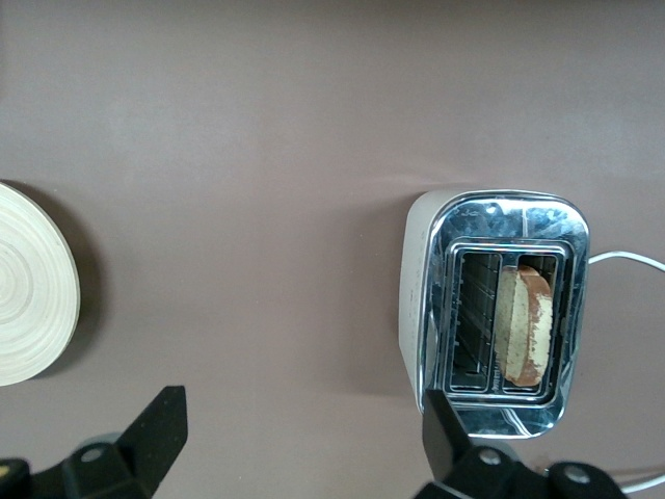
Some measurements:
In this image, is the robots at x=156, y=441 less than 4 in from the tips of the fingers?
yes
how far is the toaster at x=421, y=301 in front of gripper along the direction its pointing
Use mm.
Approx. 225 mm.
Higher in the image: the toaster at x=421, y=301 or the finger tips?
The toaster at x=421, y=301 is higher in the image.
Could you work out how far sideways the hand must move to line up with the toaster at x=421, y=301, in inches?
Roughly 3.8 in to the right.
